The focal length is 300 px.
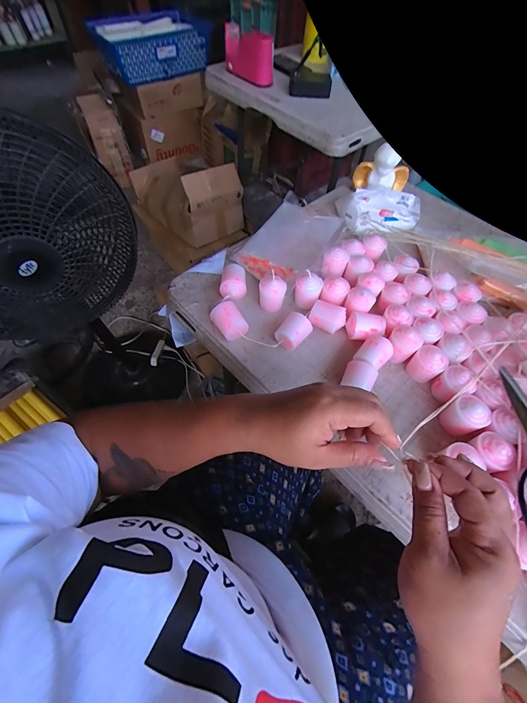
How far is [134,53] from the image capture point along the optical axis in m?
1.505

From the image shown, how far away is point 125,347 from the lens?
125.2cm

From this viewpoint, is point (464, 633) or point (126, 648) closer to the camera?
point (126, 648)

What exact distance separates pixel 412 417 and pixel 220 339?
0.877 ft

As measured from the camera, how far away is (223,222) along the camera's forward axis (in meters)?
1.296

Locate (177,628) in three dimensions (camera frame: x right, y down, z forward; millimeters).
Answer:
(-45, 145, 155)

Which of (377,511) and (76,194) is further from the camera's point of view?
(76,194)

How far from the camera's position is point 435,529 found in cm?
19.6

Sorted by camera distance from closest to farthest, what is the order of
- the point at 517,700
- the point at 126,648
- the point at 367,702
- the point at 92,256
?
the point at 126,648 → the point at 367,702 → the point at 92,256 → the point at 517,700

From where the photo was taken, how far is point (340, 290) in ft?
1.394

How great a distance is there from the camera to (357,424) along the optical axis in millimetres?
228

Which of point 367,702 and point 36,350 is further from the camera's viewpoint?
point 36,350

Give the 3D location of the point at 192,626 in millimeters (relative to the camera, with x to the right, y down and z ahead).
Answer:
(-38, 146, 157)

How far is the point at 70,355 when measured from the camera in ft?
4.118

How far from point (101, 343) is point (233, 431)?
1.268 m

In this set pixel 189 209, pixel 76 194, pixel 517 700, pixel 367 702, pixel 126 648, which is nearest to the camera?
pixel 126 648

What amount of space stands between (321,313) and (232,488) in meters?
0.281

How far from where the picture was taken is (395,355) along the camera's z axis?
0.388m

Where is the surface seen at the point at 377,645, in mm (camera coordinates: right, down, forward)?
(135, 347, 351)

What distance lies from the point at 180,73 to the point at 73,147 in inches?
64.56

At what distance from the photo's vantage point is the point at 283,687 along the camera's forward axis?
168 millimetres

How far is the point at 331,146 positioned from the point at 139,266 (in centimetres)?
119.5

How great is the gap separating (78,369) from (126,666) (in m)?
1.309
